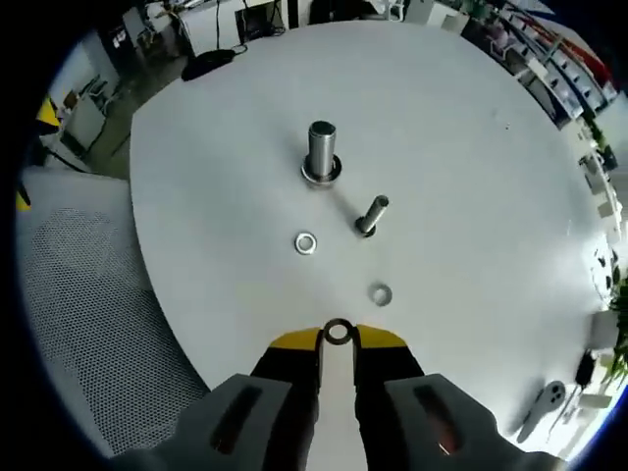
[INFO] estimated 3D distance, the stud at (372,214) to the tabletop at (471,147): 219 mm
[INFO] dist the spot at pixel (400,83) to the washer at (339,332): 345 mm
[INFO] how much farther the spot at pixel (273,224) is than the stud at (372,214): 38 mm
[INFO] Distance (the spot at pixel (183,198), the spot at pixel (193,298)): 106 mm
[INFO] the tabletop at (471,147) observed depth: 225 mm
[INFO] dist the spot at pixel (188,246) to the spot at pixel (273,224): 90 mm
